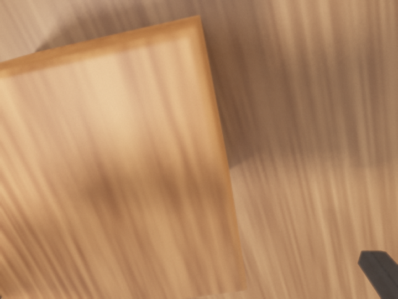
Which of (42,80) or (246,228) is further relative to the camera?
(246,228)

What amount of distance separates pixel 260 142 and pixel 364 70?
0.039 m

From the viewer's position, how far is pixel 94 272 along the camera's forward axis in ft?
0.204

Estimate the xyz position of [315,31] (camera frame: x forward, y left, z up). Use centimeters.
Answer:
(9.1, -3.5, 3.5)

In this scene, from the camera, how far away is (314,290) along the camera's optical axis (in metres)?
0.138

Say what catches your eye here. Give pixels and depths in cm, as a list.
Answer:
- cube (116, 172): 5.2 cm

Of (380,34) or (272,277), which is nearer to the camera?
(380,34)

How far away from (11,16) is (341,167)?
11.8 cm

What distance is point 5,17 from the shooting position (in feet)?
0.298

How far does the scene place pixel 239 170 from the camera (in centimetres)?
11.2

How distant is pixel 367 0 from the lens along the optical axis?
88mm

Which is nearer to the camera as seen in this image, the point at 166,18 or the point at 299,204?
the point at 166,18

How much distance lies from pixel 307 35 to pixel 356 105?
1.13 inches

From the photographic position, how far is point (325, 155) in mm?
109

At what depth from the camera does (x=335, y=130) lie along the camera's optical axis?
105mm

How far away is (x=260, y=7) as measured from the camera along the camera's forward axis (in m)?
0.089

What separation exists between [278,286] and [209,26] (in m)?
0.113

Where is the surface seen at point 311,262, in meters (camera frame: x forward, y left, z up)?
(0.131, -0.048, -0.048)
